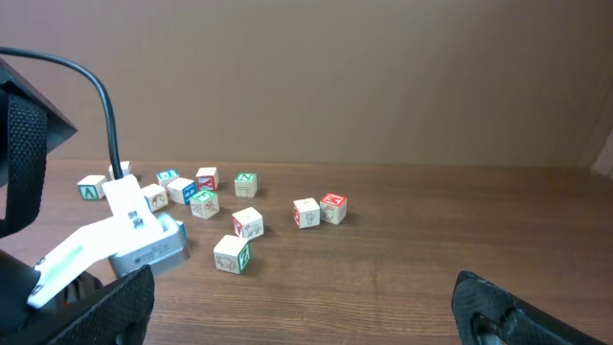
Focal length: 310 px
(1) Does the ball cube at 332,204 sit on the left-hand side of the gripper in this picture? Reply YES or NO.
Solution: NO
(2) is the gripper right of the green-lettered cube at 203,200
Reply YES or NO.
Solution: YES
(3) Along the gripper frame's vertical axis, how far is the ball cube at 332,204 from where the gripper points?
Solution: Down: 15.1 centimetres
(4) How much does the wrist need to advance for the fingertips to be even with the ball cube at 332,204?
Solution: Approximately 30.4 centimetres
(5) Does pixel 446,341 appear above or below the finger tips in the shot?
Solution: Below
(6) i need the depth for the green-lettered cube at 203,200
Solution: Approximately 44.2 centimetres
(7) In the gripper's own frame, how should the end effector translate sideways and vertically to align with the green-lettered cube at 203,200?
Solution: Left: 14.4 centimetres, then down: 15.0 centimetres
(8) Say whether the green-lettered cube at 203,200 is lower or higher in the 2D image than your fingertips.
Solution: Higher
